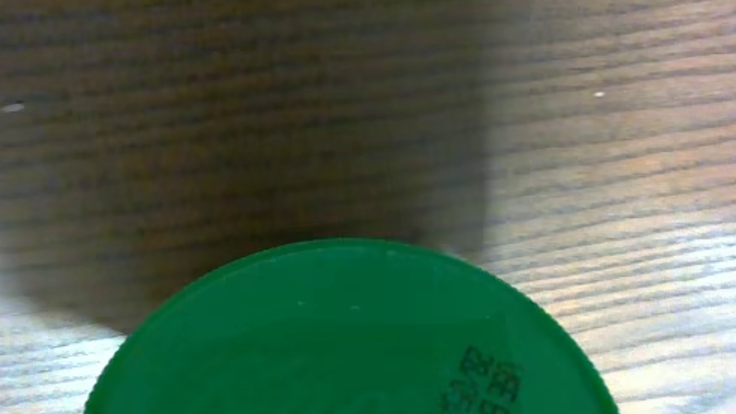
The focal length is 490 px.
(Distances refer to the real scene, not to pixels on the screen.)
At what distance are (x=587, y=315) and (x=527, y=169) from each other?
0.05m

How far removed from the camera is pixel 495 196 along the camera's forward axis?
4.19 inches

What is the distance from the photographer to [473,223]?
108 mm

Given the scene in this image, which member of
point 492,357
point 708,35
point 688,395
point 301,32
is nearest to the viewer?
point 492,357

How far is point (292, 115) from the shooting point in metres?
0.09

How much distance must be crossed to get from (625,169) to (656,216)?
1.8 cm

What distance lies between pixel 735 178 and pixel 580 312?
0.05 metres

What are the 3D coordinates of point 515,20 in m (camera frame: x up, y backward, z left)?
(0.034, -0.091, -0.026)

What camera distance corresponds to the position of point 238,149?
0.09m

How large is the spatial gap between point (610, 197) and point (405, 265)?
0.07 metres

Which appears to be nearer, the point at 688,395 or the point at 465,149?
the point at 465,149

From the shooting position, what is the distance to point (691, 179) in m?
0.12

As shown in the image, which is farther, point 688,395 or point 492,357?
point 688,395

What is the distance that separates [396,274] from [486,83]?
0.05m

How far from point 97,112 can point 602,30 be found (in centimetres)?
9.3

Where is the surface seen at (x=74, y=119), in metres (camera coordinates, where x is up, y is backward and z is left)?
(0.014, -0.078, 0.049)

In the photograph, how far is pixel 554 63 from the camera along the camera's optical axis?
9.7 centimetres

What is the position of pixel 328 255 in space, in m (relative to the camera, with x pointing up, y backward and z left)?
(-0.007, -0.070, 0.006)

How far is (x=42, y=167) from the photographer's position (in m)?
0.08

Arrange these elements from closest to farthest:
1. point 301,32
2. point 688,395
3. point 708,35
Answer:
point 301,32 → point 708,35 → point 688,395

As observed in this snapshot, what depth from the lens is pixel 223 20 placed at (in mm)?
78

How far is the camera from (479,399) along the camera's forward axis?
0.186 ft

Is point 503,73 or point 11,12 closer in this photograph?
point 11,12
